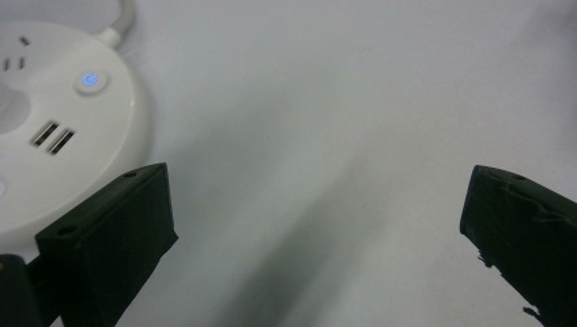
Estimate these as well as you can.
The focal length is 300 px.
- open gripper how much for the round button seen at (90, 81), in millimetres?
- 15 millimetres
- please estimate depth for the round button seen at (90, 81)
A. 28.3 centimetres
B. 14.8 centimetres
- B. 14.8 centimetres
